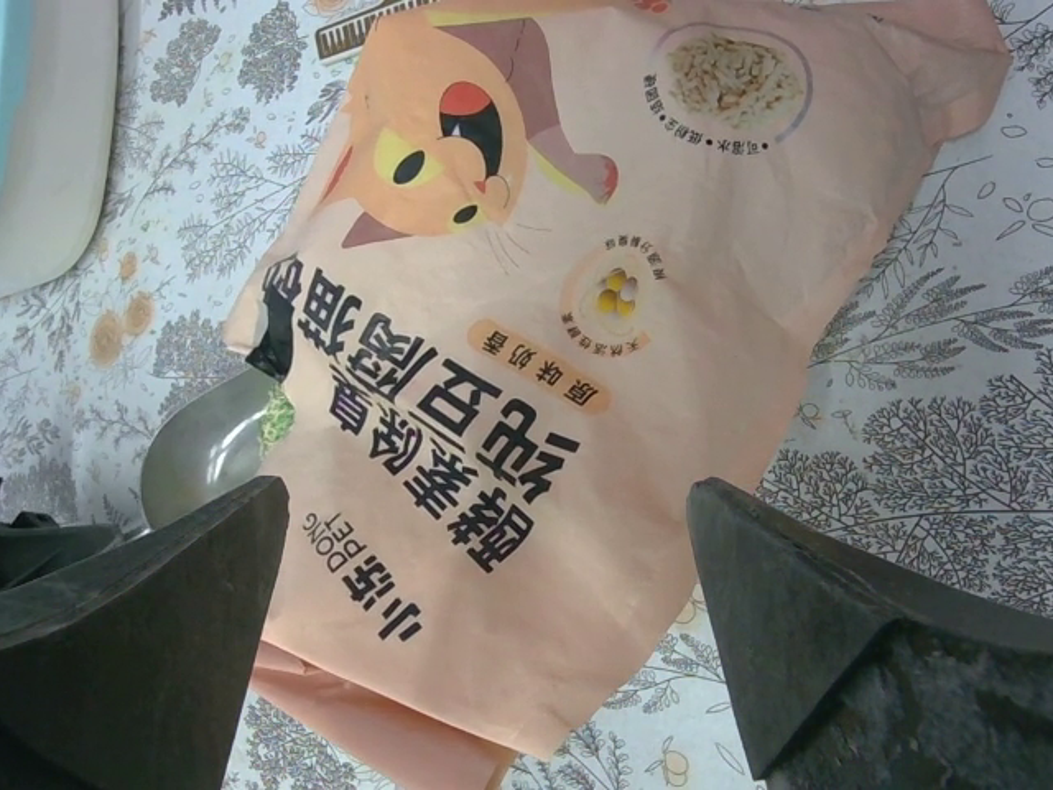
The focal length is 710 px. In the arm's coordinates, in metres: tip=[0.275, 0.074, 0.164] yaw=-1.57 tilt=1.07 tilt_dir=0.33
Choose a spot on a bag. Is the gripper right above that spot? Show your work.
Bag: pixel (612, 185)
Going straight down, the gripper lands at: (593, 487)
Offset right in the image ≈ 0.001 m
Offset up in the image ≈ 0.093 m
Image right, in the arm's axes = (cos(yaw), sin(yaw)) = (cos(-1.57), sin(-1.57)) = (0.001, -1.000)
Image up, in the arm's axes = (-sin(yaw), cos(yaw)) = (1.000, 0.001)
Move = offset right * image right + offset up * image up = 0.001 * (0.001, -1.000) + 0.093 * (1.000, 0.001) = (0.093, -0.001) m
Goal = tip + move = (0.275, 0.074) + (0.093, -0.001) = (0.368, 0.073) m
Length of the move = sqrt(0.093^2 + (-0.001)^2) = 0.093 m
Lined up (within 0.02 m)? 0.093 >= 0.02, so no
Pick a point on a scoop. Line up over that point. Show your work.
Scoop: pixel (204, 448)
Going straight down, the gripper lands at: (593, 487)
Offset right in the image ≈ -0.249 m
Offset up in the image ≈ 0.020 m
Image right, in the arm's axes = (cos(yaw), sin(yaw)) = (cos(-1.57), sin(-1.57)) = (0.001, -1.000)
Image up, in the arm's axes = (-sin(yaw), cos(yaw)) = (1.000, 0.001)
Move = offset right * image right + offset up * image up = -0.249 * (0.001, -1.000) + 0.020 * (1.000, 0.001) = (0.020, 0.249) m
Goal = tip + move = (0.275, 0.074) + (0.020, 0.249) = (0.295, 0.323) m
Length of the move = sqrt(0.020^2 + 0.249^2) = 0.250 m
Already lined up (within 0.02 m)? 0.250 >= 0.02, so no
